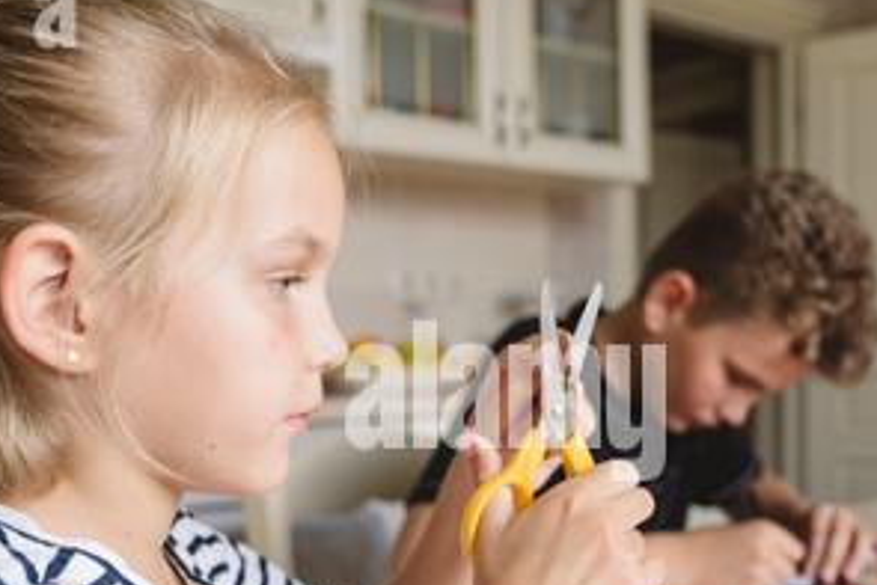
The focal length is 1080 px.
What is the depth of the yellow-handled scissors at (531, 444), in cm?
58.6
